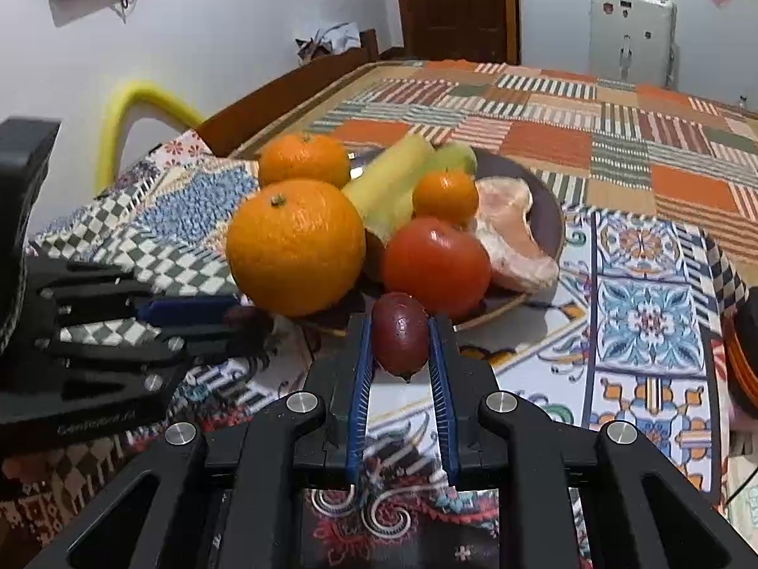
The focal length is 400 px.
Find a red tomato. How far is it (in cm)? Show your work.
Location: (433, 261)
Opposite edges: (390, 240), (484, 293)
Size in pixels = √((484 − 390)² + (293 − 240)²) = 108 px
Physical size ≈ 4.8 cm
Depth = focal length × physical size / size in pixels = 400 × 4.8 / 108 = 17.8 cm
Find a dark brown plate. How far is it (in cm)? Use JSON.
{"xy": [546, 215], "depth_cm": 22.8}
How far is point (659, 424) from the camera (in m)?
0.135
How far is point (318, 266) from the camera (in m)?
0.161
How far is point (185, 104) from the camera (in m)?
1.332
